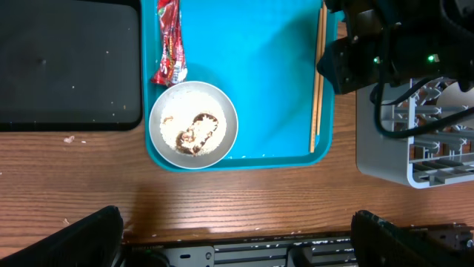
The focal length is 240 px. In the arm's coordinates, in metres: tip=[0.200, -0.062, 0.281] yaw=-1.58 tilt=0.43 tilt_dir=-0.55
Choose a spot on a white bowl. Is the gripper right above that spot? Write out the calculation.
White bowl: at (180, 159)
Going straight down, the gripper lands at: (195, 141)
Gap right in the picture ≈ -0.021 m
Gap up in the picture ≈ -0.027 m
Picture right, in the arm's axes = (cos(yaw), sin(yaw)) = (cos(-1.58), sin(-1.58)) = (-0.009, -1.000)
Picture up, in the arm's axes = (-sin(yaw), cos(yaw)) = (1.000, -0.009)
Move = gap right × picture right + gap up × picture up = -0.021 × (-0.009, -1.000) + (-0.027) × (1.000, -0.009) = (-0.027, 0.021) m
Target = tip + move = (0.200, -0.062) + (-0.027, 0.021) = (0.173, -0.041) m
Length of the move = √((-0.027)² + 0.021²) = 0.034 m
Lined up (within 0.02 m)? 0.034 ≥ 0.02, so no
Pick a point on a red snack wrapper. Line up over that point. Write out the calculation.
Red snack wrapper: at (170, 75)
Going straight down, the gripper lands at: (195, 141)
Gap right in the picture ≈ -0.034 m
Gap up in the picture ≈ 0.093 m
Picture right, in the arm's axes = (cos(yaw), sin(yaw)) = (cos(-1.58), sin(-1.58)) = (-0.009, -1.000)
Picture up, in the arm's axes = (-sin(yaw), cos(yaw)) = (1.000, -0.009)
Move = gap right × picture right + gap up × picture up = -0.034 × (-0.009, -1.000) + 0.093 × (1.000, -0.009) = (0.093, 0.033) m
Target = tip + move = (0.200, -0.062) + (0.093, 0.033) = (0.293, -0.029) m
Length of the move = √(0.093² + 0.033²) = 0.099 m
Lined up before moving (within 0.02 m)? 0.099 ≥ 0.02, so no
